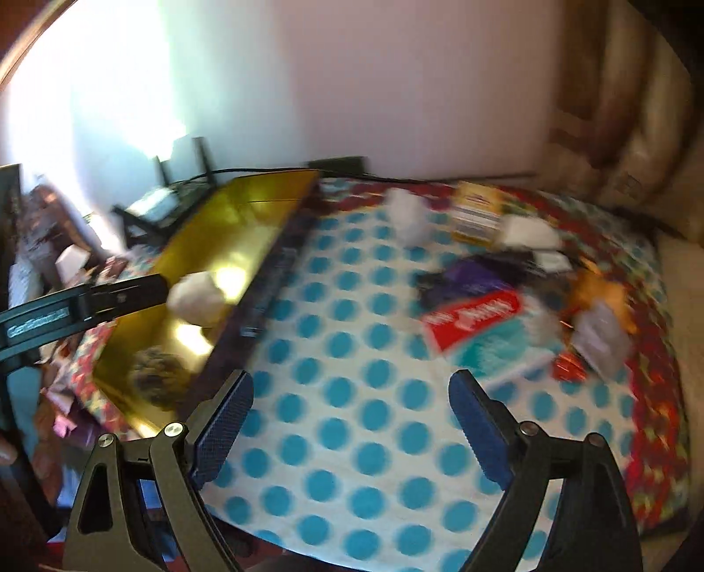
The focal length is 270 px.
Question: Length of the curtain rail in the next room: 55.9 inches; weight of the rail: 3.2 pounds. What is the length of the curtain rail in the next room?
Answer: 55.9 inches

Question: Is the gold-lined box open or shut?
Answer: Open

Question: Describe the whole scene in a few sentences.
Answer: Two dark gripper jaws reach over a surface covered by a white cloth with blue polka dots and a patterned red border. On the left is a box with a shiny gold inside holding a couple of items, and on the right is a pile of wrappers, packets and a small yellow box. A pale wall stands behind, with a brown curtain at the upper right and a bright glare at the upper left.

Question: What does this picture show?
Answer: A gripper's view of a polka-dot cloth with a gold-lined box on one side and a pile of assorted packets and wrappers on the other.

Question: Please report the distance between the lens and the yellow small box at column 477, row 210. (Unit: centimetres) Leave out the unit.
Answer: 25.2

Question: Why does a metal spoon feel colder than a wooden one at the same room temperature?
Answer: Metal conducts heat away from your hand faster than wood does.

